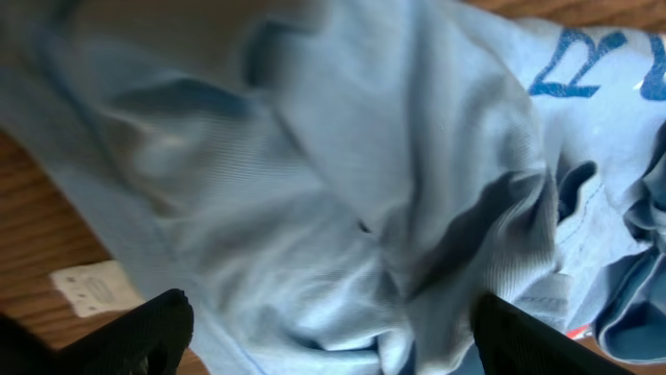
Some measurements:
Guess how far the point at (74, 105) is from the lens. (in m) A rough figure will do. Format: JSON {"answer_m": 0.10}
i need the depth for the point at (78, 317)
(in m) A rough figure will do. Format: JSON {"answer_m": 0.14}
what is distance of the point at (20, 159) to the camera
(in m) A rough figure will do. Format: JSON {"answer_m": 0.10}
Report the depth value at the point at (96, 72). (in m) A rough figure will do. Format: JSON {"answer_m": 0.09}
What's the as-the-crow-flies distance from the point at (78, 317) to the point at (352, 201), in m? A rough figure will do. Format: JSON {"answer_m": 0.12}
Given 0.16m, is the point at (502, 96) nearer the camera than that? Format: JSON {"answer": true}
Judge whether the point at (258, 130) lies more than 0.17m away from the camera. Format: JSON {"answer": false}
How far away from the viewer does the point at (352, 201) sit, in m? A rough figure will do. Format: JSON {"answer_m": 0.11}
